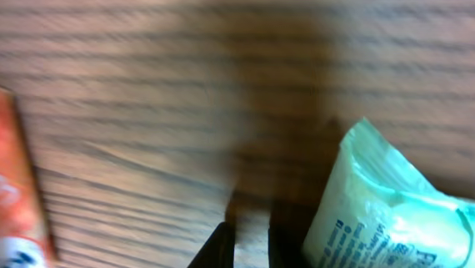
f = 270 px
Suppose the Pantree pouch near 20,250 gets carried past the teal packet near 400,236 to its far side. Would it go right or left across the image?
Answer:
Right.
If someone meant to list the teal packet near 400,236 and the Pantree pouch from right to left but mistakenly went left to right, which would they name first, the teal packet near 400,236 or the Pantree pouch?
Answer:
The Pantree pouch.
